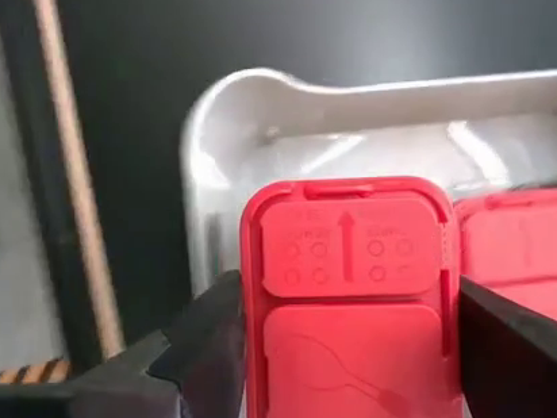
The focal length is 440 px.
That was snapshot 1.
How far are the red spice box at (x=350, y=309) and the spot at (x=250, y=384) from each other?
roughly 0.026 m
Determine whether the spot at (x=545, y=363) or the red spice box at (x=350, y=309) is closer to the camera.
the spot at (x=545, y=363)
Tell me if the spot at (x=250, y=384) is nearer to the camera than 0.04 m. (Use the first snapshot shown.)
no
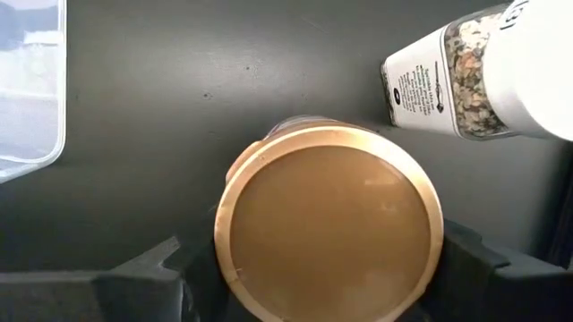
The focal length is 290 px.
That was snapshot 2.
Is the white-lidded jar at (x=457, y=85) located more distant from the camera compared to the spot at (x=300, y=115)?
no
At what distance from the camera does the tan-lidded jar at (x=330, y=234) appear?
roughly 0.078 m
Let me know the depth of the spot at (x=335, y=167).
roughly 0.074 m
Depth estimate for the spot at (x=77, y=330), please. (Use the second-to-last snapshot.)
roughly 0.198 m
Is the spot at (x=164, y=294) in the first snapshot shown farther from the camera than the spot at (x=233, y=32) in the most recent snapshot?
yes
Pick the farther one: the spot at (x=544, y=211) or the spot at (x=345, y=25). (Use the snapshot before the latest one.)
the spot at (x=345, y=25)
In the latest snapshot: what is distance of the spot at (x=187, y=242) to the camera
roughly 0.070 m
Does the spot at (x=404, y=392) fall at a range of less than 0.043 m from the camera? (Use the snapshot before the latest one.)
no
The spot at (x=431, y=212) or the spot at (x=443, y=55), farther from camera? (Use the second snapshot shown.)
the spot at (x=443, y=55)
